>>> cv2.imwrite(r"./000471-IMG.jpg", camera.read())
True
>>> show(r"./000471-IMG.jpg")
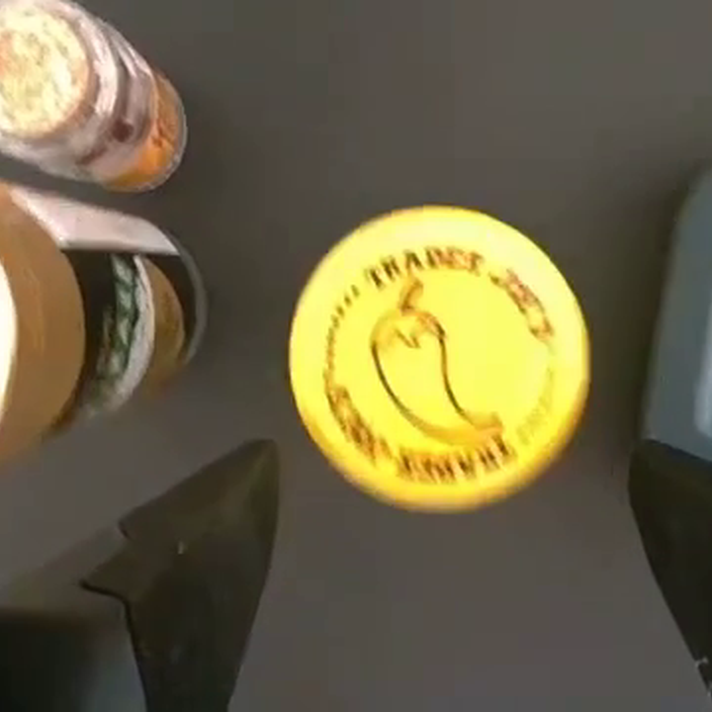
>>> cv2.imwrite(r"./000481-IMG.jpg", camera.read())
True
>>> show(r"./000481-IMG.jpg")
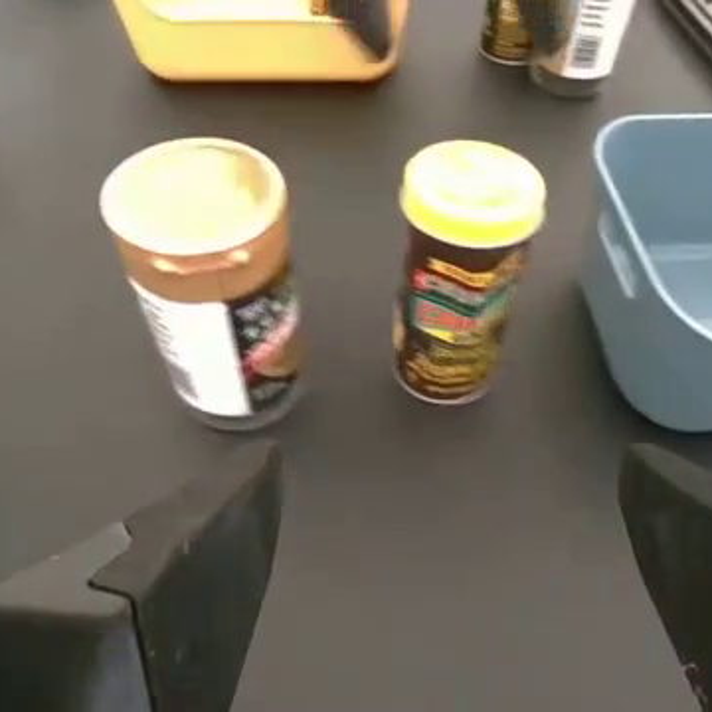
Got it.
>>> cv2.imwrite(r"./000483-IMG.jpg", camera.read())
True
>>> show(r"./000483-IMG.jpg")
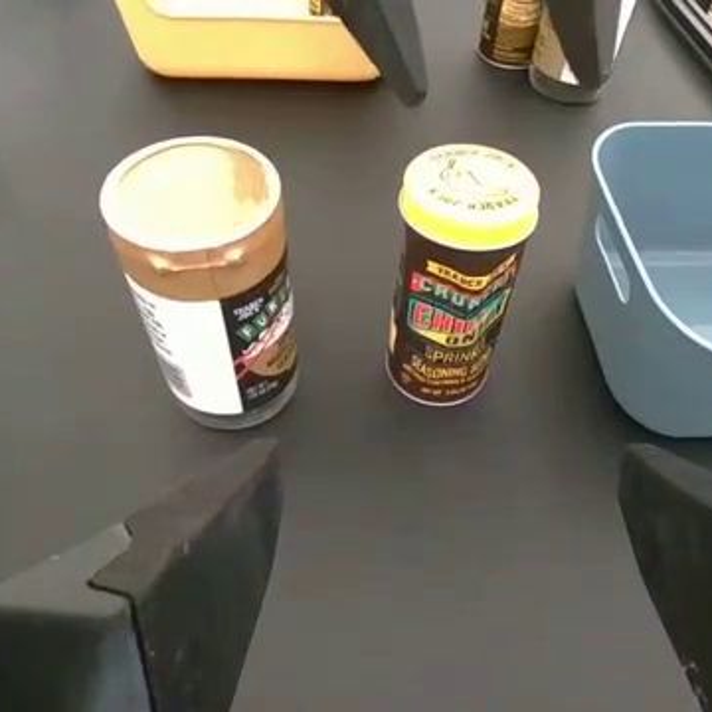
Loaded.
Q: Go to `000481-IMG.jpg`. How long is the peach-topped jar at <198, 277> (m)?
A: 0.12
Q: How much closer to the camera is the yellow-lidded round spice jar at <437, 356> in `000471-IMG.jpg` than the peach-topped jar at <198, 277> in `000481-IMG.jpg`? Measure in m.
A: 0.10
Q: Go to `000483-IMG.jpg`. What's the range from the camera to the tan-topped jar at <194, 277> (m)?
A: 0.20
